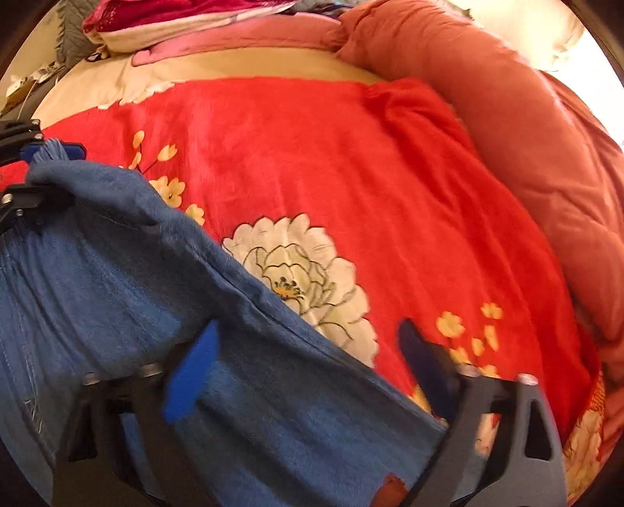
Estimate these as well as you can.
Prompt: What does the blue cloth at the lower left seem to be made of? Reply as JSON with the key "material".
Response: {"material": "denim"}

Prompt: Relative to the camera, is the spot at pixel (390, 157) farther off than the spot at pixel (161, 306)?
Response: Yep.

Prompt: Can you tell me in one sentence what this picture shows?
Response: Black gripper jaws with blue pads are around a piece of blue cloth, with a red floral fabric and a puffy salmon-pink cover spread out behind it.

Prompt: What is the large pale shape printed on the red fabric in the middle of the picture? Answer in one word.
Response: Flower

